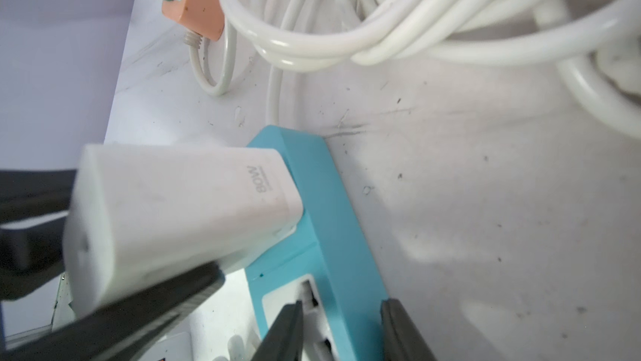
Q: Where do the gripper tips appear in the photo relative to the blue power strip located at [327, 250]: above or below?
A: Below
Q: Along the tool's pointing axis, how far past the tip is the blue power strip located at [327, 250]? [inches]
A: Roughly 0.4 in
